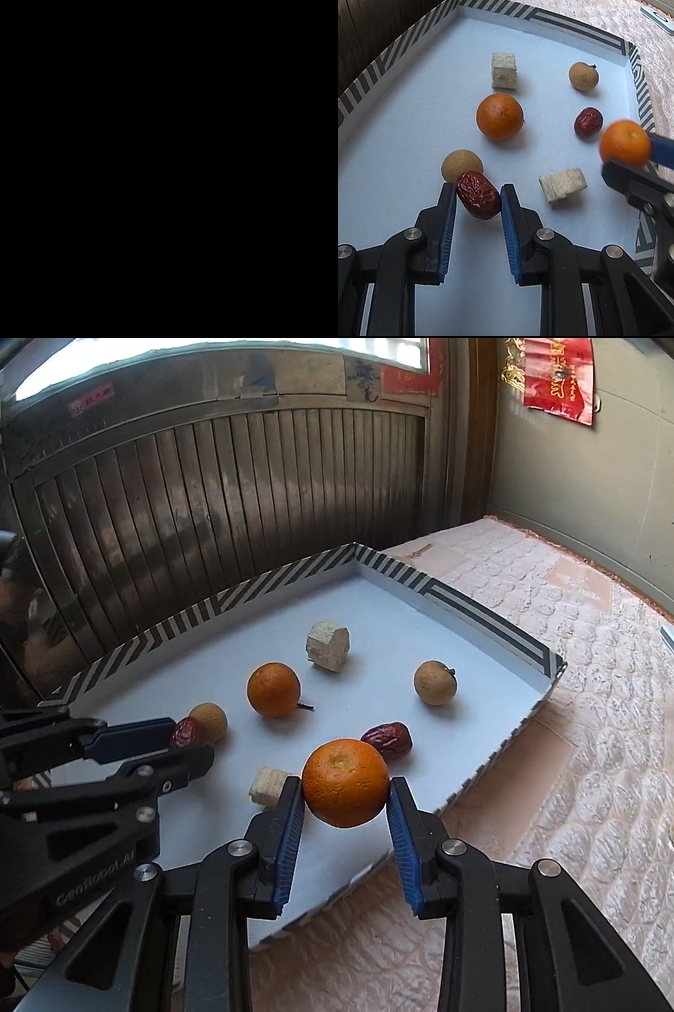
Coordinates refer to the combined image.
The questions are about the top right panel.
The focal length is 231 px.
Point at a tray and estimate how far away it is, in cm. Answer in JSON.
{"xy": [390, 102], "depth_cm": 18.5}
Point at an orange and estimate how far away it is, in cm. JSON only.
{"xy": [625, 143], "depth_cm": 10.6}
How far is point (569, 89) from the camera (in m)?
0.201
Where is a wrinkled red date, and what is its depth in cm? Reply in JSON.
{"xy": [478, 194], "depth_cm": 11.4}
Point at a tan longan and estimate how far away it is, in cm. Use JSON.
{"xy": [461, 164], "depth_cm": 13.4}
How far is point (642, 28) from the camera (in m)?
0.313
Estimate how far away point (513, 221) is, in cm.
8.8
